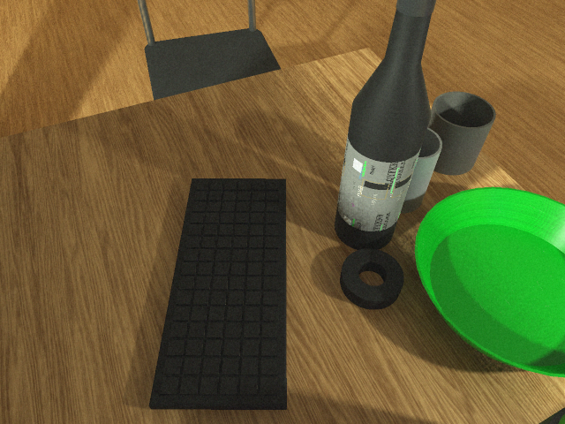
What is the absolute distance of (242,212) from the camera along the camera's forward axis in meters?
0.569

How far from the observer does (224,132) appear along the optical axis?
69.4 cm

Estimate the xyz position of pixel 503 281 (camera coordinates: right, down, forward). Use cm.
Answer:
(25.8, 8.1, 51.7)

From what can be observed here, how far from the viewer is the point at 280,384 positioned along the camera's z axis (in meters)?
0.429

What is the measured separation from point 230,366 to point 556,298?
1.220 feet

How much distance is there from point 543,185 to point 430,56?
1.007 meters

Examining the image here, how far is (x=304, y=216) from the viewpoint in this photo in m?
0.584

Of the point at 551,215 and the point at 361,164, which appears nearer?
the point at 361,164

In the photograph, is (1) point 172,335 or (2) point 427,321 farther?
(2) point 427,321

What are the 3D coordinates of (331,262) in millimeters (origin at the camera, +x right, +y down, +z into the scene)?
(59, 62, 537)

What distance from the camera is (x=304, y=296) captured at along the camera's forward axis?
0.507 meters

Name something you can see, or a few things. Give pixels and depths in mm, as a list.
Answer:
- bottle (386, 134): 409 mm
- mug (456, 137): 585 mm

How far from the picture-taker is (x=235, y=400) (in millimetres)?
419

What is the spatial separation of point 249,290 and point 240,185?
0.161 m

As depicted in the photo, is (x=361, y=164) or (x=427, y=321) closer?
(x=361, y=164)

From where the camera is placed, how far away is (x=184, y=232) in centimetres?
54.8

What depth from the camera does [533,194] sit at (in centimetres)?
55.0

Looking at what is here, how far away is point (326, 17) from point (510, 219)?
2.470 meters
